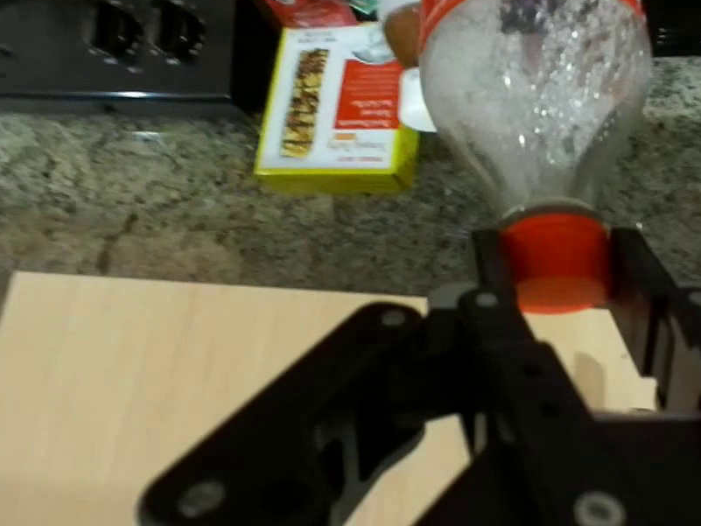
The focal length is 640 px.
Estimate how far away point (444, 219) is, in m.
0.675
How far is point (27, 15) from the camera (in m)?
0.708
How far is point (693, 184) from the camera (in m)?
0.658
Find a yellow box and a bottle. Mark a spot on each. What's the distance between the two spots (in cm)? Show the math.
Yellow box: at (337, 148), depth ~ 56.3 cm
Bottle: at (535, 45), depth ~ 17.4 cm
Gap in the image plane ~ 11.9 cm
Depth gap = 56.3 - 17.4 = 38.9 cm
Straight-line distance = sqrt(gap in the image plane**2 + depth gap**2) = sqrt(11.9**2 + 38.9**2) = 40.7 cm
